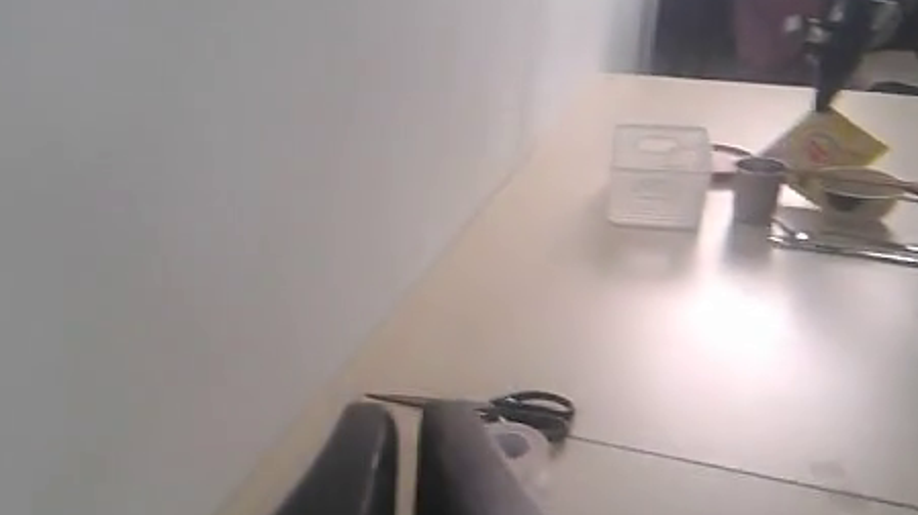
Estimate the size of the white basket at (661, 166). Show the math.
Physical span ≈ 11.9 cm
Edge pixels: (612, 173), (708, 179)
Span in pixels = √((708 - 612)² + (179 - 173)²) = 96 px
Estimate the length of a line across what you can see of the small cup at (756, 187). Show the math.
Physical span ≈ 8.4 cm
Edge pixels: (750, 222), (763, 158)
Span in pixels = √((763 - 750)² + (222 - 158)²) = 65 px
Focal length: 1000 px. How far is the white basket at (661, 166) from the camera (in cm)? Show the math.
Depth = focal length · physical span / span in pixels = 1000 · 11.9 / 96 = 124.0 cm
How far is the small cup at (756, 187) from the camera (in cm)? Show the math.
Depth = focal length · physical span / span in pixels = 1000 · 8.4 / 65 = 129.2 cm
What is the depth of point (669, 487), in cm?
82.9
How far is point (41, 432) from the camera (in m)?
0.564
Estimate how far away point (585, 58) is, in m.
1.767
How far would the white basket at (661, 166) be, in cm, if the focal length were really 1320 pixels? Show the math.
Depth = focal length · physical span / span in pixels = 1320 · 11.9 / 96 = 163.6 cm
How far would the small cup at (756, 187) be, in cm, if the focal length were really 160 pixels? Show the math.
Depth = focal length · physical span / span in pixels = 160 · 8.4 / 65 = 20.7 cm
